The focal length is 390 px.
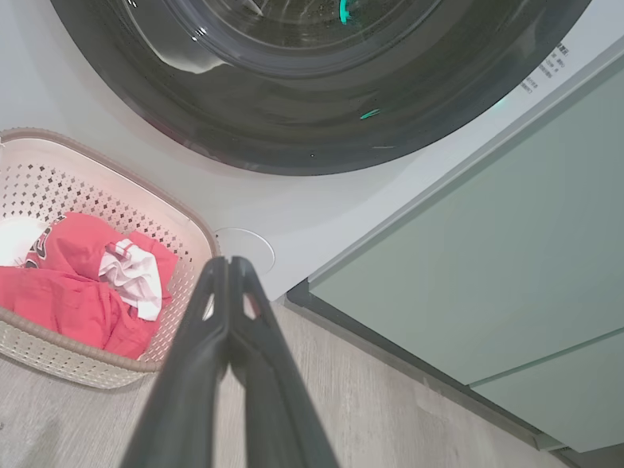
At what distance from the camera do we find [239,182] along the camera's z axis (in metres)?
0.533

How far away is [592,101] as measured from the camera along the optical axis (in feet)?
1.500

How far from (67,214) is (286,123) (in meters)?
0.304

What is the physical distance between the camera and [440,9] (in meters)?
0.376

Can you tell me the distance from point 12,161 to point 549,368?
3.121ft

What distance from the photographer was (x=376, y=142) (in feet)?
1.425

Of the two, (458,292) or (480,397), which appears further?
(480,397)

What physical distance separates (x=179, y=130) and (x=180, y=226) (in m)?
0.142

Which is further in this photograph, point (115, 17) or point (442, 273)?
point (442, 273)

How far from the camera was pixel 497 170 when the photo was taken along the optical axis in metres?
0.517

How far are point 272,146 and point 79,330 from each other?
29.9 cm

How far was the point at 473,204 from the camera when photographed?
55.2 centimetres

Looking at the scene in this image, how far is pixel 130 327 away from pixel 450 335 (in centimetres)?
55.8

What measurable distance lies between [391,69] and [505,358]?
2.023 feet

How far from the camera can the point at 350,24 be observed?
417mm

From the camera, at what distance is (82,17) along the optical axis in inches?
14.51

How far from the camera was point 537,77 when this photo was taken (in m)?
0.426

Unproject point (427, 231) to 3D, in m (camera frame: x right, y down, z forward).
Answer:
(0.159, -0.004, 0.586)

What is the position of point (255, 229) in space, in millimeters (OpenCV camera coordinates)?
(-86, -7, 588)

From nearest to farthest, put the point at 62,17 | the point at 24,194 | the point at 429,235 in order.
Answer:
1. the point at 62,17
2. the point at 24,194
3. the point at 429,235

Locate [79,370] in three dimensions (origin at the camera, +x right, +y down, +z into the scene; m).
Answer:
(-0.244, 0.146, 0.375)

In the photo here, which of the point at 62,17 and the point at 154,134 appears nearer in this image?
the point at 62,17

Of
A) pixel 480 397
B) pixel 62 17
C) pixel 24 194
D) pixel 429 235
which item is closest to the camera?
pixel 62 17
